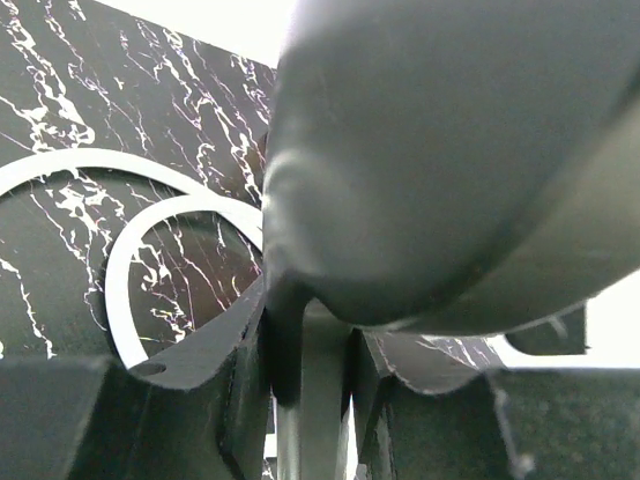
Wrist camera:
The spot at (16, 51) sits 36 centimetres from the camera.
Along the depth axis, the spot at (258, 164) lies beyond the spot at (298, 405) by 45 centimetres.
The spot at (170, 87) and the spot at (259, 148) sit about 13 centimetres from each other.
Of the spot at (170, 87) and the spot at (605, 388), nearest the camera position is the spot at (605, 388).
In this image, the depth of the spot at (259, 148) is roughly 57 centimetres.
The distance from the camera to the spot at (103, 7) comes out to 50 centimetres.
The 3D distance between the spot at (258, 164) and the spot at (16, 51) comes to 26 centimetres.
